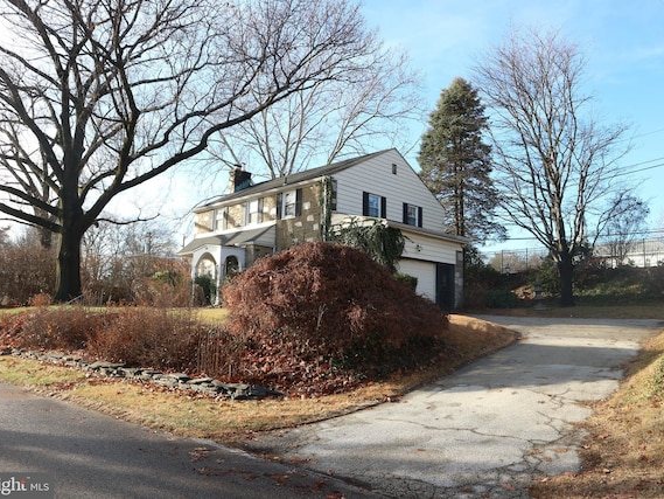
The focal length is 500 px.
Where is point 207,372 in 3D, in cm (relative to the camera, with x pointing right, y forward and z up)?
(-224, 904, -220)

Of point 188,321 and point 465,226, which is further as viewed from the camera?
point 465,226

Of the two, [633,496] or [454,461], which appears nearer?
[633,496]

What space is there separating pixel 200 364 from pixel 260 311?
1.49 meters

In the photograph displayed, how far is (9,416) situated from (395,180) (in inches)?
810

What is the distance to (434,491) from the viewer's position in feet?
14.0

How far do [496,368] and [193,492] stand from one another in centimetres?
691

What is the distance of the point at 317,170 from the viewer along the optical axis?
26.6 m

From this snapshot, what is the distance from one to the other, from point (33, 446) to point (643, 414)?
6.98 metres

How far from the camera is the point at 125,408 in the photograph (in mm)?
7156

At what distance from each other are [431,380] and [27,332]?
10.7 metres

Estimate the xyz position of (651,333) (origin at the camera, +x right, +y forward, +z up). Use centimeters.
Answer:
(881, 1350, -231)

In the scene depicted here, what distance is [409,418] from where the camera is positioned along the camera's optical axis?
6.65m

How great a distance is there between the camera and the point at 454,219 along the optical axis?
1273 inches

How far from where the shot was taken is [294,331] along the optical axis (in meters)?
9.44

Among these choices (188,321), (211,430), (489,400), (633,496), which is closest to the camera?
(633,496)

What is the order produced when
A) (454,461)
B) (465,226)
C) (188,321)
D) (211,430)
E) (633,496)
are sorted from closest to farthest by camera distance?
(633,496), (454,461), (211,430), (188,321), (465,226)

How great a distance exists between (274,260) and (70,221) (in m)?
14.7

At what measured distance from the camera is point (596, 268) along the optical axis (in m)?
26.7

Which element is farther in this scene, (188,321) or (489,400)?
(188,321)

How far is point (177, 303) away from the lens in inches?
457

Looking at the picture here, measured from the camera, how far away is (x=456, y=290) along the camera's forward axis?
23.6m

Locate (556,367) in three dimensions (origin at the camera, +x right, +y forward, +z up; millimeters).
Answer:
(4259, 9370, -2240)
